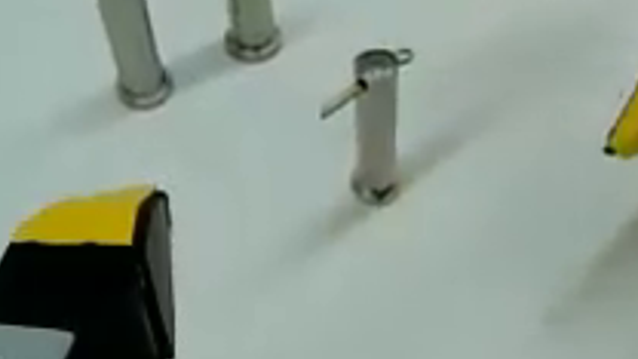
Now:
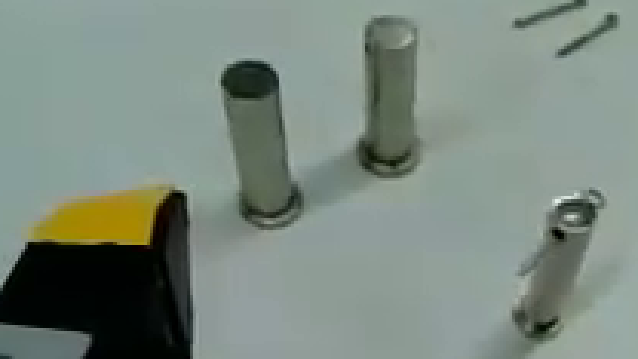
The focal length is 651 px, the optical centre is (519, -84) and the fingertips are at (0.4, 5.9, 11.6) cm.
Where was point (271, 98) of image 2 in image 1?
out of view
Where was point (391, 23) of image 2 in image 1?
out of view
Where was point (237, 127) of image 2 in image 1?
[105, 8]
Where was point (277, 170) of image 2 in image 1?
[145, 51]
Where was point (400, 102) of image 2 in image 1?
out of view
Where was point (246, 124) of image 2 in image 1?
[112, 3]
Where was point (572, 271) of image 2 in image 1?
[389, 127]
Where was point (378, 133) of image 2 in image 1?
[240, 20]
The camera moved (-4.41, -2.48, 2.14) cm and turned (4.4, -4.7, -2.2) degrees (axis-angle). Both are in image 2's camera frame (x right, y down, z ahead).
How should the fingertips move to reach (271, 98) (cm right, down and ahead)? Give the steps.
Match in image 1: out of view, so can't triangulate
Depth ≈ 18.9 cm
Right of the camera ≈ -7.8 cm
Down from the camera ≈ 5.7 cm
From the fingertips = (right, down, depth) - fingertips = (-7.8, 5.7, 18.9) - (0.4, 5.9, 11.6) = (-8.2, -0.2, 7.3) cm
If I closed now, would that point be between the fingertips? no
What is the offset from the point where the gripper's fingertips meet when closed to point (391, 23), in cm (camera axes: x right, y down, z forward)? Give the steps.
Match in image 1: out of view, so can't triangulate
Depth ≈ 22.9 cm
Right of the camera = (x - centre x) * depth / focal length = (391 - 519) * 22.9 / 651 = -4.5 cm
Down from the camera = (y - centre y) * depth / focal length = (23 - (-84)) * 22.9 / 651 = 3.8 cm
From the fingertips = (right, down, depth) - fingertips = (-4.5, 3.8, 22.9) - (0.4, 5.9, 11.6) = (-4.9, -2.1, 11.3) cm
If I closed now, would that point be between the fingertips? no
